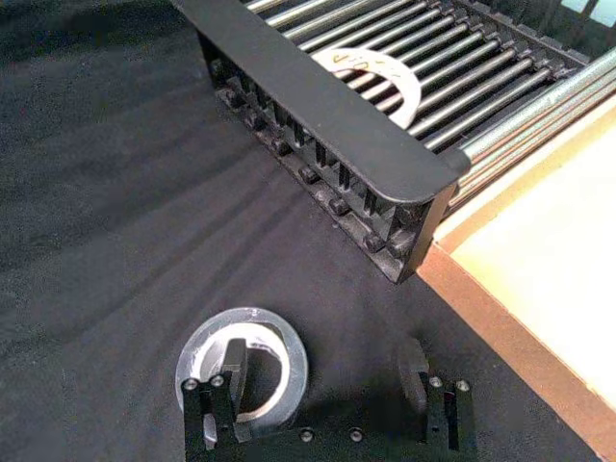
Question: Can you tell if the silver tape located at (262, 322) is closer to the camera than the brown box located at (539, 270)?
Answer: yes

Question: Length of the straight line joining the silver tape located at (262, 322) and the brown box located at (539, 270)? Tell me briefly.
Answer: Roughly 6.1 inches.

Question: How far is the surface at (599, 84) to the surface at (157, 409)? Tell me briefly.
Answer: Around 11.0 inches.

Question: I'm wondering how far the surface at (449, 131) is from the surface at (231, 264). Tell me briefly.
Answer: About 6.5 inches, straight-line.

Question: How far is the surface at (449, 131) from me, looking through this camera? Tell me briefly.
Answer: 9.8 inches, roughly.

